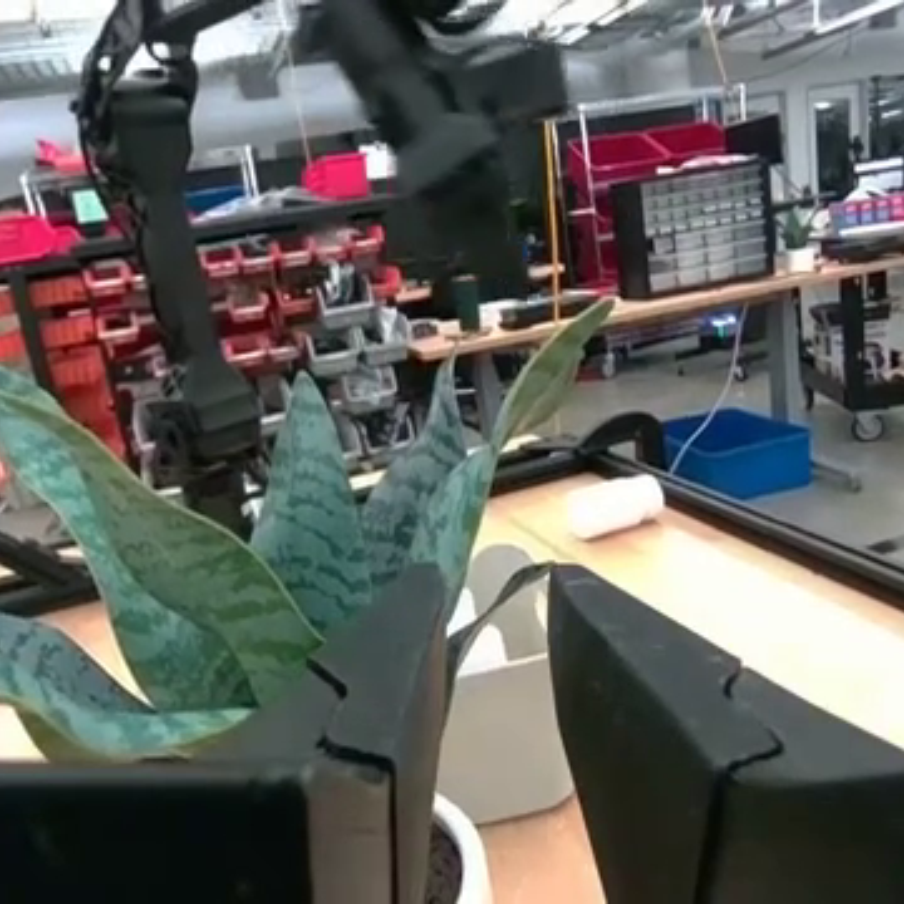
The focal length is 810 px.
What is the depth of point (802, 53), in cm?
480.4
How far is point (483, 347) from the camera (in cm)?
242.9
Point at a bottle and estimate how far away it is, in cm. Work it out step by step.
Position in the image: (611, 505)
Opposite edges: (568, 518), (660, 493)
Apparent size = sqrt((660 - 568)^2 + (518 - 493)^2) = 95 px
True size ≈ 7.8 cm
Depth = focal length * true size / apparent size = 810 * 7.8 / 95 = 66.5 cm
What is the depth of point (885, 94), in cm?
472.5
